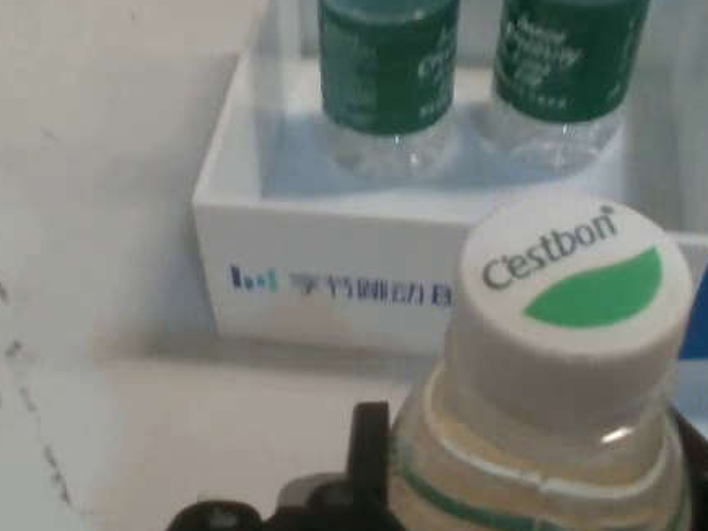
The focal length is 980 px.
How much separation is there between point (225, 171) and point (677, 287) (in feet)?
0.83

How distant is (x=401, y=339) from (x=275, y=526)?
25.1 cm

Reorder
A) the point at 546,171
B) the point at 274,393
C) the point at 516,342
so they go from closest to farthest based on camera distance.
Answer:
the point at 516,342 → the point at 274,393 → the point at 546,171

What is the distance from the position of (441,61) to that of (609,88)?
0.239ft

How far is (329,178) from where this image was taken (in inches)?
18.09

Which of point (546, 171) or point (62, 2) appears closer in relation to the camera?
point (546, 171)

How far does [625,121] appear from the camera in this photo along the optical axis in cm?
48.2

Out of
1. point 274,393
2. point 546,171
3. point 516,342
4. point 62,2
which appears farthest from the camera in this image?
point 62,2

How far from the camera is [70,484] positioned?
1.163ft

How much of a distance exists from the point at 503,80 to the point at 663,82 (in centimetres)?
10.9

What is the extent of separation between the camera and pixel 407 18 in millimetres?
387

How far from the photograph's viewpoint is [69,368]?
1.277 feet

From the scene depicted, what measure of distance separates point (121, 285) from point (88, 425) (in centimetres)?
7.0

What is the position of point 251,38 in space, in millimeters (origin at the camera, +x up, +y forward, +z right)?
(94, 406, -42)

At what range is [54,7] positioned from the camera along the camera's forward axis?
0.56 metres

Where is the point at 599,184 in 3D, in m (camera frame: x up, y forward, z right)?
(0.037, 0.453, 0.112)

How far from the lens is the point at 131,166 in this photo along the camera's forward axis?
0.47 metres

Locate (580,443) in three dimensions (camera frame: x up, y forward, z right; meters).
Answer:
(-0.027, 0.148, 0.034)

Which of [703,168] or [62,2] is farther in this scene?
[62,2]

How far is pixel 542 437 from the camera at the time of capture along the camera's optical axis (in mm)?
148

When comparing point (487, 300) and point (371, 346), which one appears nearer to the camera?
point (487, 300)

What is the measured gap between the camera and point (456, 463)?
0.513 ft

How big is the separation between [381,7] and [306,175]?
0.10 m
